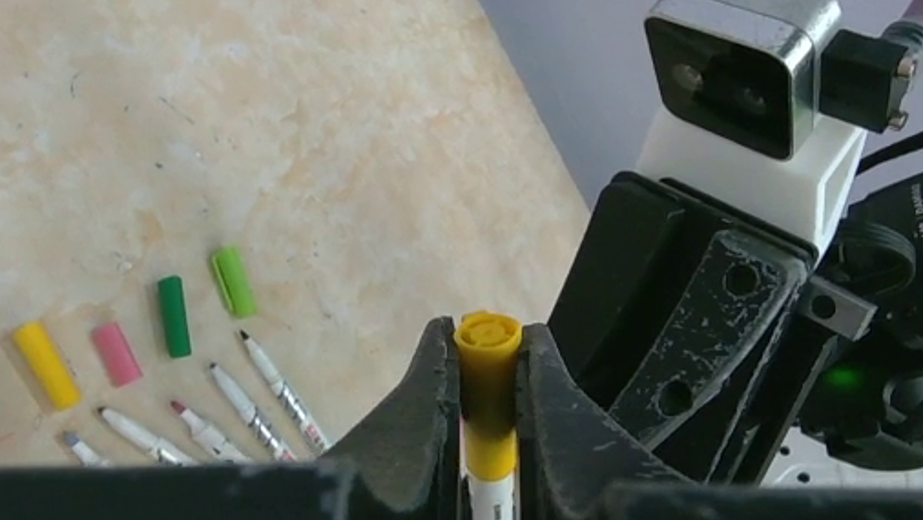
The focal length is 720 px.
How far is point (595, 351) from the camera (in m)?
0.19
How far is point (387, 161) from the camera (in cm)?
53.7
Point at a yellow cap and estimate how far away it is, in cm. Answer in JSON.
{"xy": [33, 340], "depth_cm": 31.5}
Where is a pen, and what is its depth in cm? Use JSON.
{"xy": [269, 371], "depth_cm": 40.5}
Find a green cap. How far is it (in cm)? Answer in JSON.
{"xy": [228, 261], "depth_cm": 40.3}
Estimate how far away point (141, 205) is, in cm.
38.3
